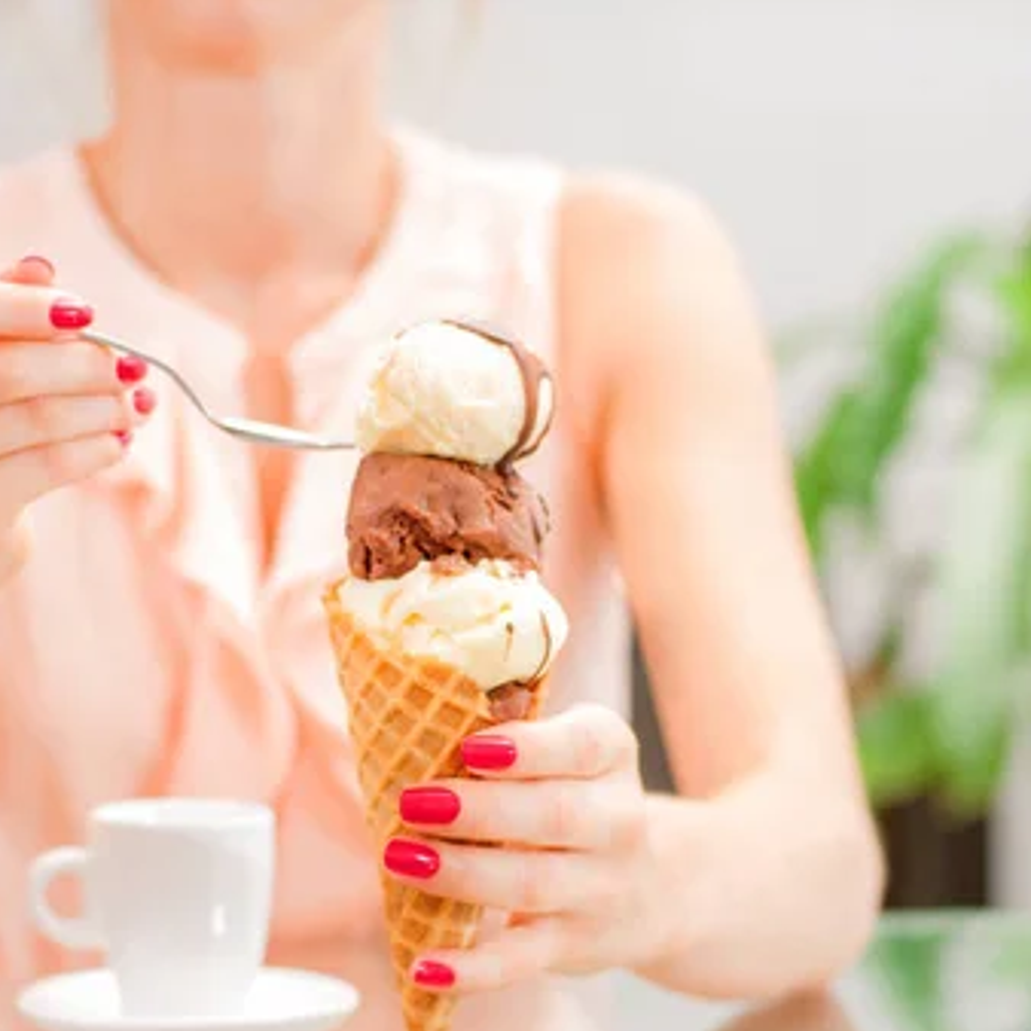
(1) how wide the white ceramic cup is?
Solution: around 7.3 centimetres
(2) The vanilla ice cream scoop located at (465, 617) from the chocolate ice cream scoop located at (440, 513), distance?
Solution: around 3.1 centimetres
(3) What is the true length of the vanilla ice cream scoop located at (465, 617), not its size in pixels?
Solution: around 6.5 centimetres
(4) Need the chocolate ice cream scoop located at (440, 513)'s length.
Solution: around 5.7 centimetres
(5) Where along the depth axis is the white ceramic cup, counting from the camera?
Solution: around 120.1 centimetres
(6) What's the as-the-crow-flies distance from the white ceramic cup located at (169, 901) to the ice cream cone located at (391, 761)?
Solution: around 15.5 centimetres
